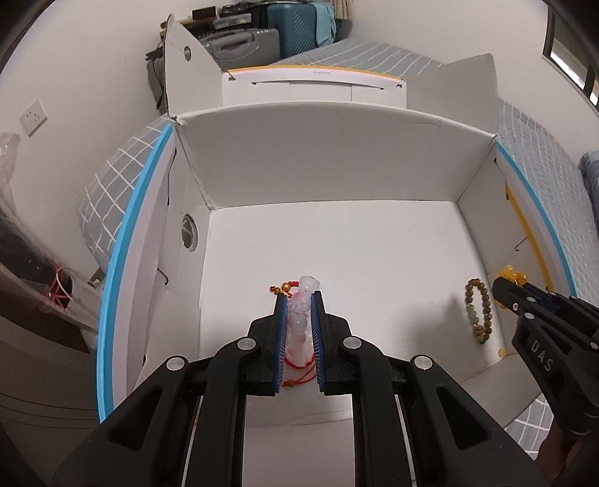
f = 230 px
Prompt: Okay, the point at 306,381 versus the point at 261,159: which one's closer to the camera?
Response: point at 306,381

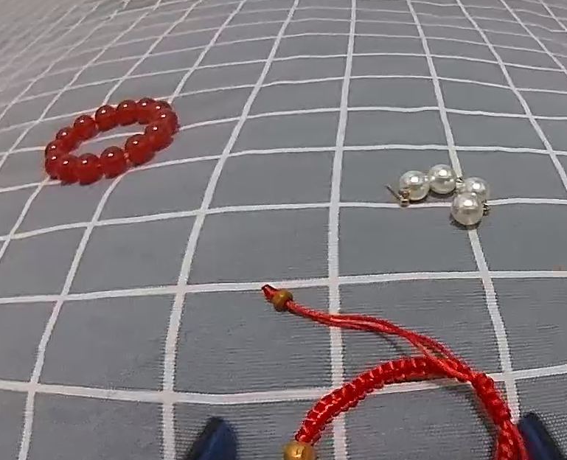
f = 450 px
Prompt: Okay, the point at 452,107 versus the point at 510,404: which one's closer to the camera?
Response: point at 510,404

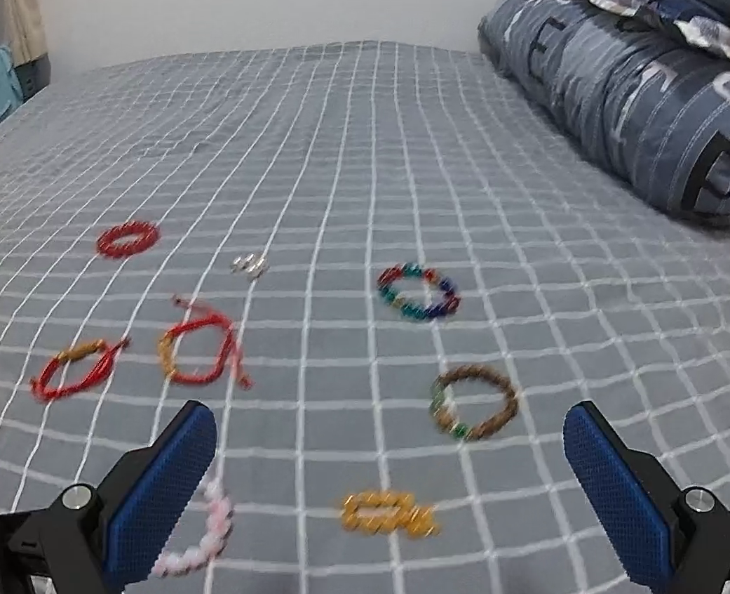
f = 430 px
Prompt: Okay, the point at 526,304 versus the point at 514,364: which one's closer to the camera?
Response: point at 514,364

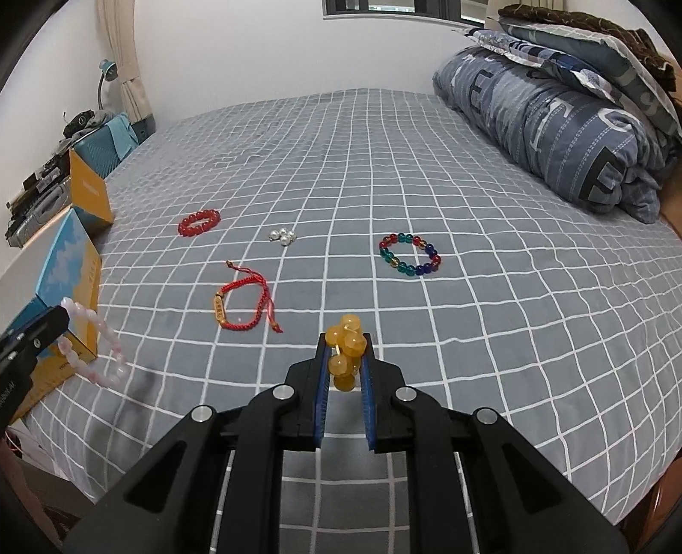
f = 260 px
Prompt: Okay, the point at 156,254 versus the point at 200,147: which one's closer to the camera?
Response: point at 156,254

